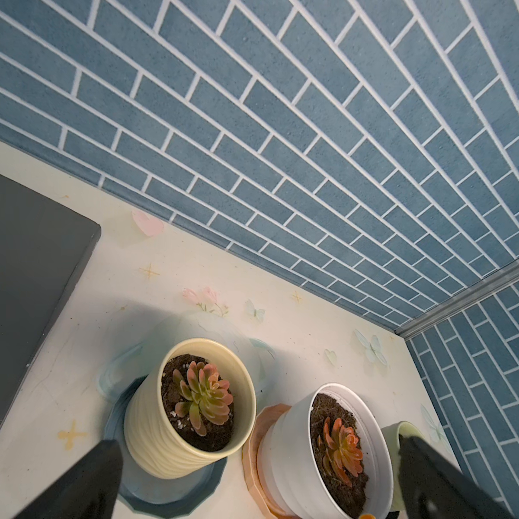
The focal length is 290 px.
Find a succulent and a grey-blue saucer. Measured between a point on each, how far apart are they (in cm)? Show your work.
Succulent: pixel (206, 395), depth ≈ 27.3 cm
Grey-blue saucer: pixel (161, 498), depth ≈ 28.6 cm
Offset in the image plane ≈ 11.1 cm
Depth offset = 28.6 - 27.3 = 1.3 cm
Total distance = √(offset in the image plane² + depth offset²) = √(11.1² + 1.3²) = 11.2 cm
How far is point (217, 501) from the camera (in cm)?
31.9
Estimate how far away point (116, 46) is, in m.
0.366
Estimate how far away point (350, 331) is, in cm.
72.0
